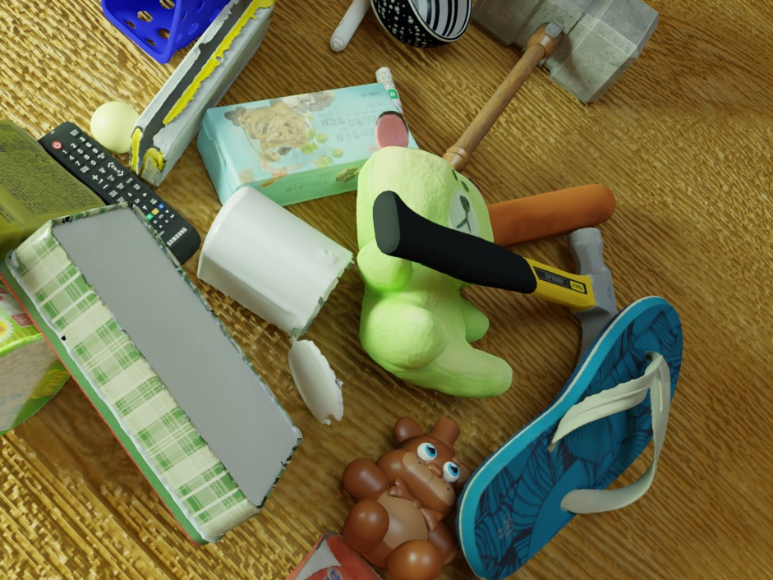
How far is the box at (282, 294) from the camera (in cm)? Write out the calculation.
Edge pixels: (204, 238), (343, 407)
Real span ≈ 15.8 cm
Apparent span = sqrt((343 - 204)^2 + (407 - 238)^2) = 219 px
Focal length ≈ 750 px
Distance from the camera = focal length * real span / apparent span = 750 * 15.8 / 219 = 54.1 cm
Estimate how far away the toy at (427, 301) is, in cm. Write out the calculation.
Edge pixels: (407, 147), (441, 392)
Real span ≈ 18.9 cm
Apparent span = sqrt((441 - 407)^2 + (392 - 147)^2) = 247 px
Distance from the camera = focal length * real span / apparent span = 750 * 18.9 / 247 = 57.4 cm
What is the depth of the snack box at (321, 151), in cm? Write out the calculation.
Edge pixels: (204, 165), (410, 132)
Real span ≈ 17.5 cm
Apparent span = sqrt((410 - 204)^2 + (165 - 132)^2) = 209 px
Distance from the camera = focal length * real span / apparent span = 750 * 17.5 / 209 = 62.8 cm
